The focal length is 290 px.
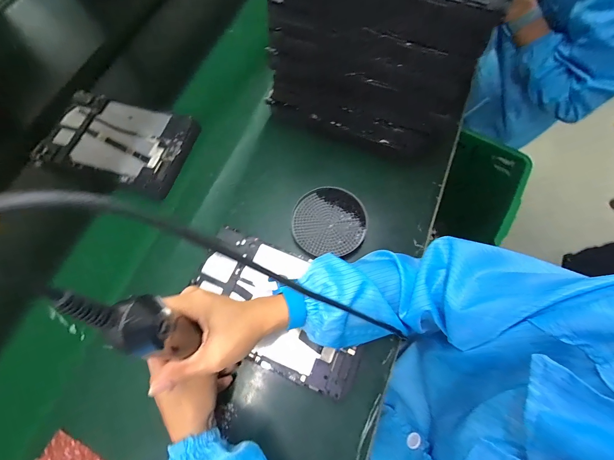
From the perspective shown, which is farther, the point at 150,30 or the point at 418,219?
the point at 150,30

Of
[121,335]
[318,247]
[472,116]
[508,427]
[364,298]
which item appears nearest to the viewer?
[121,335]

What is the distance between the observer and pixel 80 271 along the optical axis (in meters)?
0.434

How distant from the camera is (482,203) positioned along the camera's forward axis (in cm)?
63.8

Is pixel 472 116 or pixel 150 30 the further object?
pixel 472 116

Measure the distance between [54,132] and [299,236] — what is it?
1.511 ft

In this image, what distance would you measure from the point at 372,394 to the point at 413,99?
15.06 inches

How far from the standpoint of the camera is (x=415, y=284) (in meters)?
0.325

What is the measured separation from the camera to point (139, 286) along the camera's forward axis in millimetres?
430

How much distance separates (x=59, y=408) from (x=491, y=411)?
21.86 inches

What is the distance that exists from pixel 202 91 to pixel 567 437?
0.657m

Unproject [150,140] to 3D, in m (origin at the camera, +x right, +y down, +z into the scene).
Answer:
(-0.261, -0.149, 0.488)

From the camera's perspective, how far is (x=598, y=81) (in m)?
0.443

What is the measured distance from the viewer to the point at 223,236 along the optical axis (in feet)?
1.366

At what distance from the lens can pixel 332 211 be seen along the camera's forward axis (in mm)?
451

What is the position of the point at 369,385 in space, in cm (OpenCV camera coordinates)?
(8.0, 19.9, 37.5)

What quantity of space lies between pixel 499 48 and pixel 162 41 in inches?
30.36

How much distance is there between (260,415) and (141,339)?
0.269 metres

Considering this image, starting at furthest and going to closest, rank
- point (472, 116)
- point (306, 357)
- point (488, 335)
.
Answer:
1. point (472, 116)
2. point (306, 357)
3. point (488, 335)

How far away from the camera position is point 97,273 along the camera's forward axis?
431 millimetres

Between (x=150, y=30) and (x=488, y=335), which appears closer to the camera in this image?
(x=488, y=335)

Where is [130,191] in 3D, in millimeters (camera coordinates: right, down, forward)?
(-280, -61, 464)

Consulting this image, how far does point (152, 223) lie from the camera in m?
0.460
